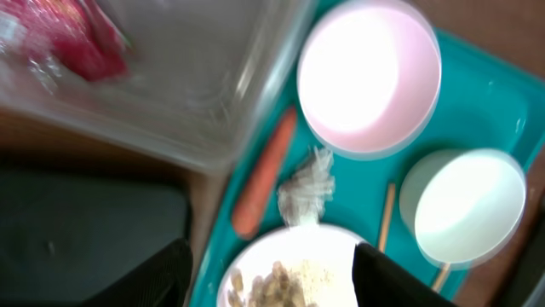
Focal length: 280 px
Point (212, 159) is how far from the camera?

26.6 cm, roughly.

Is point (474, 137) more than 20 cm from where the picture was taken?

yes

I want to know how far point (506, 218) is from the camera.

The camera is 27.4 cm from point (506, 218).

For this image, determine the depth of point (467, 129).

Maybe 29.2 cm.

Work out how far point (90, 280) is from the camera's viewpoint.

Somewhere near 28.0 cm.

Taking depth into account, what's the distance between point (467, 129) and point (474, 137)?

Approximately 1.4 cm.

